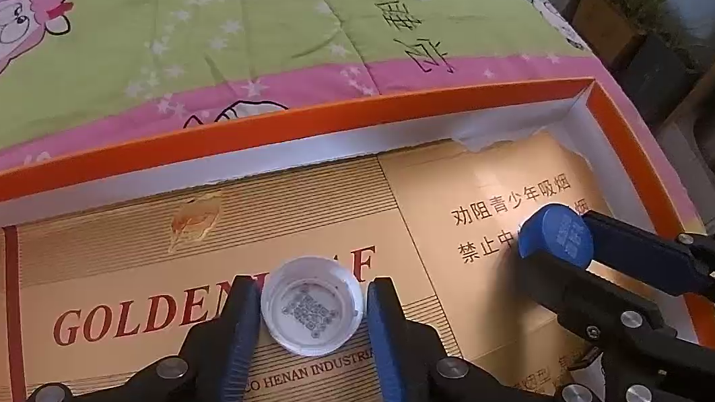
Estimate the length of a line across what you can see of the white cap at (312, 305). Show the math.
Real span ≈ 3.1 cm
Endpoints: (312, 255), (312, 357)
Span in pixels = 357 − 255 = 102 px
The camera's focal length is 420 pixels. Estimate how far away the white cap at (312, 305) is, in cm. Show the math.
Depth = focal length × real span ÷ span in pixels = 420 × 3.1 ÷ 102 = 12.8 cm
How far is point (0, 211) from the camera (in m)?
0.119
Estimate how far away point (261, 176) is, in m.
0.151
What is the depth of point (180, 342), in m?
0.119
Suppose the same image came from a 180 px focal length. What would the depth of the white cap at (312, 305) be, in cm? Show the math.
Depth = focal length × real span ÷ span in pixels = 180 × 3.1 ÷ 102 = 5.5 cm
